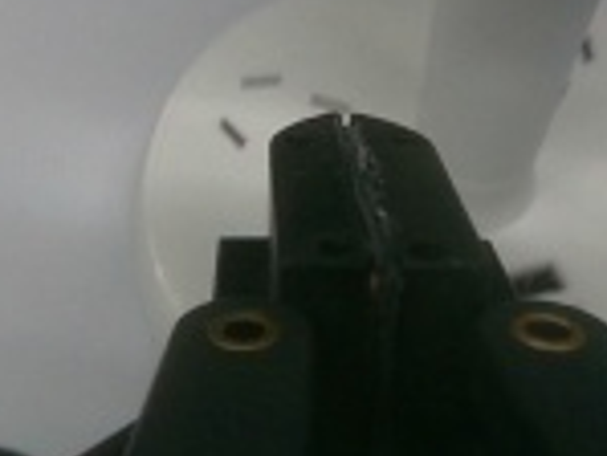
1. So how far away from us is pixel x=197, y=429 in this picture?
0.062 m
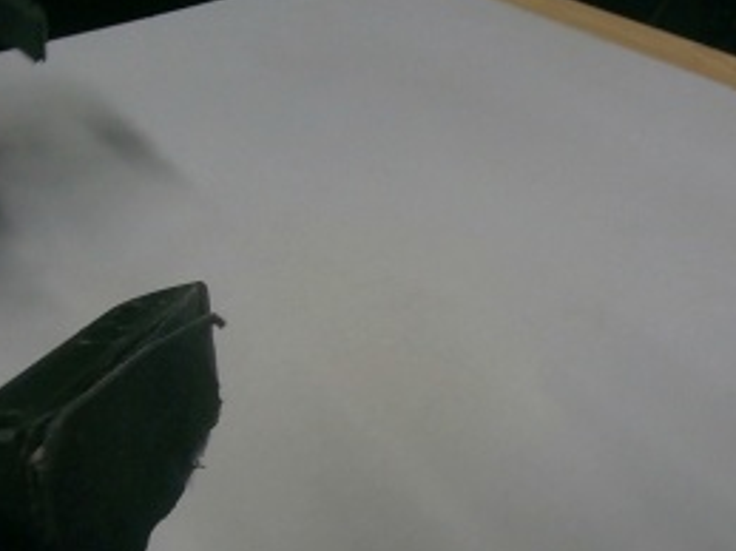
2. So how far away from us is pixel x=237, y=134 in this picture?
0.396 m
